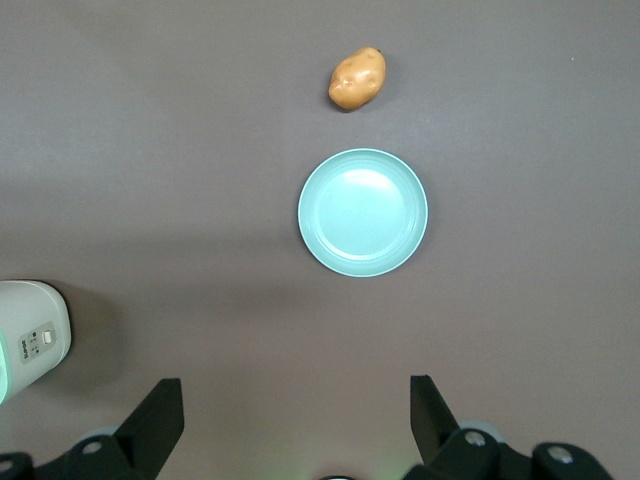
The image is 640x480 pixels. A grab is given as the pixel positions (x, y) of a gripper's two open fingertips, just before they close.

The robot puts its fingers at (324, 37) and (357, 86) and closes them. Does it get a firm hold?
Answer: No

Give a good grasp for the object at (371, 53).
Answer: [[342, 55], [371, 107]]

